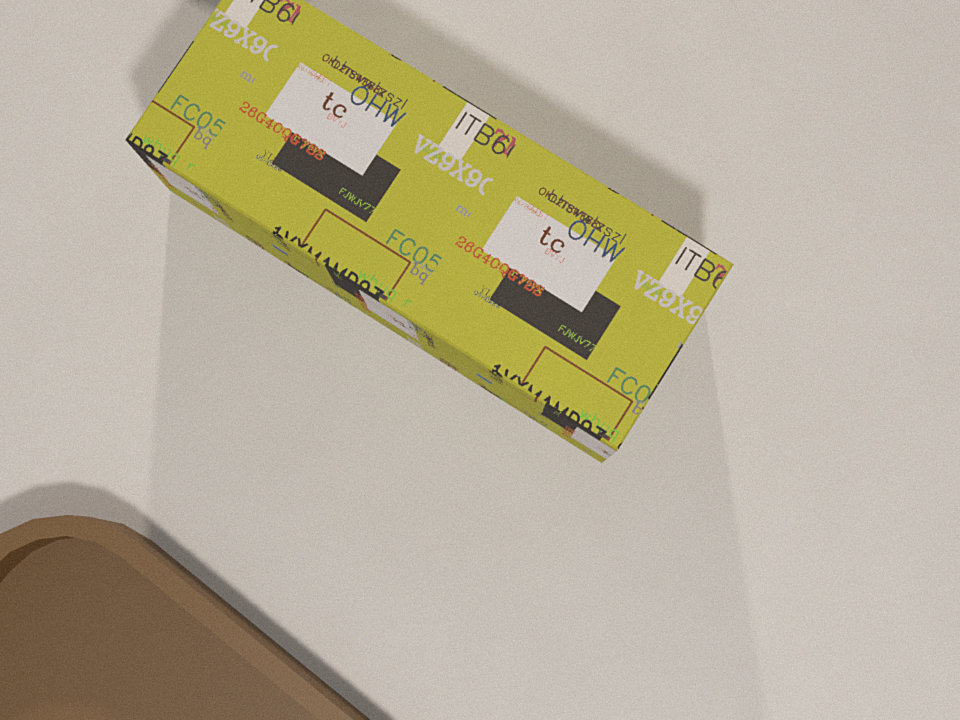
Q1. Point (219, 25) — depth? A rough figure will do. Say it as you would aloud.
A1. four hundred ninety-six millimetres

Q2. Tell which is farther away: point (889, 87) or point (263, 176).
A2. point (889, 87)

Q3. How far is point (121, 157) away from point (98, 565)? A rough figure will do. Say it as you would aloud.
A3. one hundred fifty-seven millimetres

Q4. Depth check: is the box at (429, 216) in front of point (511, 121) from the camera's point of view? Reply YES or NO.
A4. YES

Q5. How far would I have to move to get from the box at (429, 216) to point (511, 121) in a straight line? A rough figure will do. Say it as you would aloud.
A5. ninety-four millimetres

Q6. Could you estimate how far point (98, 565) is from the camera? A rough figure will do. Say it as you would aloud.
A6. five hundred thirty-nine millimetres

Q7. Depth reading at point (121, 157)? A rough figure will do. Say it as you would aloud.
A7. five hundred sixty-three millimetres

